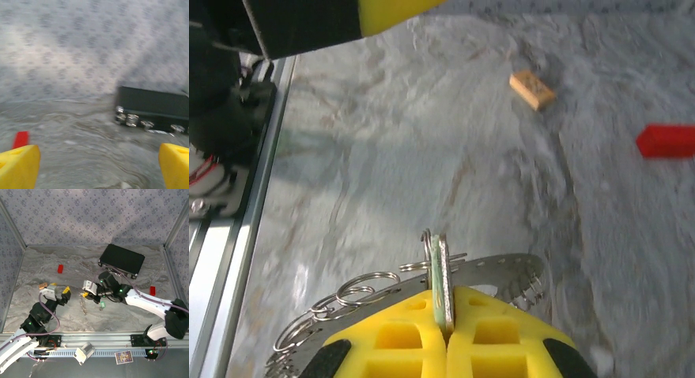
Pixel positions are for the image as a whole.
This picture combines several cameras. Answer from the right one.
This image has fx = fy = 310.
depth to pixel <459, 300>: 8.3 centimetres
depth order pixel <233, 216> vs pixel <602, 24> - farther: pixel <602, 24>
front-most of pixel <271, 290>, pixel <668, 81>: pixel <271, 290>
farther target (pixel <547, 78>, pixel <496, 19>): pixel <496, 19>
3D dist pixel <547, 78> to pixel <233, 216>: 42.4 centimetres
